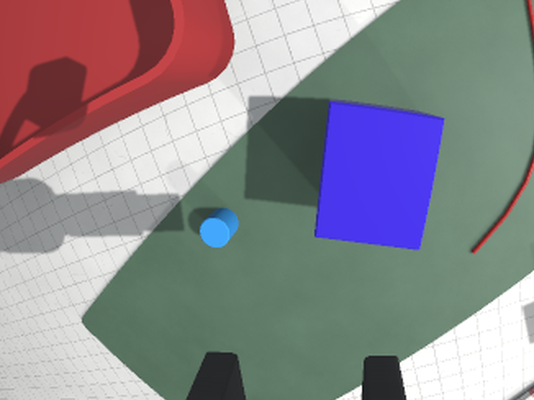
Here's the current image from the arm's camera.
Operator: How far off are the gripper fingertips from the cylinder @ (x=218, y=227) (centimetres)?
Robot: That's about 16.7 centimetres.
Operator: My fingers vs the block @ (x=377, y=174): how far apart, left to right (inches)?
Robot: 1.2 inches to the right, roughly.
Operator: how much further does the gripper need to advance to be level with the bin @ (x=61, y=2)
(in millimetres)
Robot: 182 millimetres in the pointing direction.
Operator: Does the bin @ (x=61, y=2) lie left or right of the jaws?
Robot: The answer is left.
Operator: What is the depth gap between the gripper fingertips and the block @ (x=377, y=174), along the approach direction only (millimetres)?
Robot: Estimated 98 millimetres.
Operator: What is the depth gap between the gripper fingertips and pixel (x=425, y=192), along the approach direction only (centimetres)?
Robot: Looks like 9.7 centimetres.
